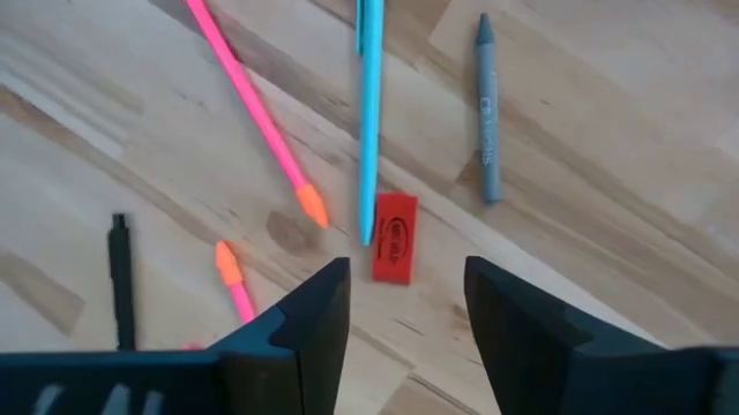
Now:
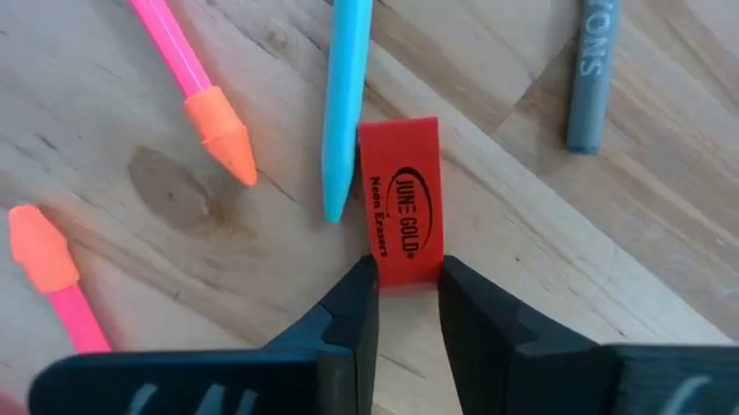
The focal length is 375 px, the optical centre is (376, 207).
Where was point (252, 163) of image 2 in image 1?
[325, 217]
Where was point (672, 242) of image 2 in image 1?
[560, 249]
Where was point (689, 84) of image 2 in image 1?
[548, 162]
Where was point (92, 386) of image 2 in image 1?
on the gripper
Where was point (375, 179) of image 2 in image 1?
[382, 222]
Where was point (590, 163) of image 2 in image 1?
[502, 207]
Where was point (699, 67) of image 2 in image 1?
[551, 154]
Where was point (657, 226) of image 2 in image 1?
[549, 240]
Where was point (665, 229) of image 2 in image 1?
[554, 242]
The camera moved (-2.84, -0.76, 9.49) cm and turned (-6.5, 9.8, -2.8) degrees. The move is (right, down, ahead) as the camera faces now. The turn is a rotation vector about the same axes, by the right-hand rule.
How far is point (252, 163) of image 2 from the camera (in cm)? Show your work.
Same point in image 1: (325, 217)
Lens distortion: small
Without the rotation = (325, 217) rotated by (6.5, -9.8, 2.8) degrees = (258, 170)
Disparity in y = 170 - 163 = 7 px, too small to triangulate
Depth ≈ 9.9 cm
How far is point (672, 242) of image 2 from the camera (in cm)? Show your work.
Same point in image 1: (560, 249)
Lens distortion: small
Without the rotation = (560, 249) rotated by (6.5, -9.8, 2.8) degrees = (484, 212)
Disparity in x = 484 - 672 = -188 px
Pixels from centre = 484 - 376 = 108 px
Depth = (focal length * move right - pixels from centre * move ahead) / disparity = (375 * (-2.84) - 108 * 9.49) / (-188) = (-1065 - 1024.92) / (-188) = -2089.92 / (-188) = 11.1 cm
